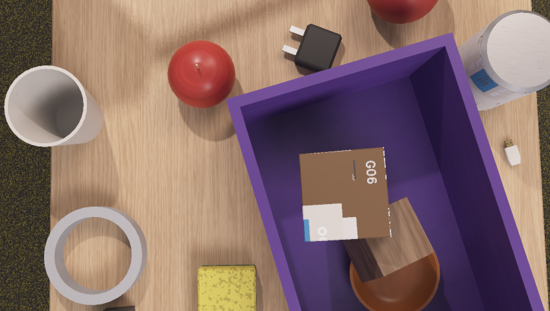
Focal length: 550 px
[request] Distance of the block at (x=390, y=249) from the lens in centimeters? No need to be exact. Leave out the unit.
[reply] 48
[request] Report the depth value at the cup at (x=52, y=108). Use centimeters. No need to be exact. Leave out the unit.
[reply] 56
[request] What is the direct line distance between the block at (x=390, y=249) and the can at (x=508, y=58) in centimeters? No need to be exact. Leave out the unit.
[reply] 19
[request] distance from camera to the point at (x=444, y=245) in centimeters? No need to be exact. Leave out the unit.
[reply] 57
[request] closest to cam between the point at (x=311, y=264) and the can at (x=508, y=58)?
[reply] can at (x=508, y=58)
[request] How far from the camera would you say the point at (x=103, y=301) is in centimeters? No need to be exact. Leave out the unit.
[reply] 54
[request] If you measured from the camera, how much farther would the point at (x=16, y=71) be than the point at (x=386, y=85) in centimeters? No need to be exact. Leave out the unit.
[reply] 88
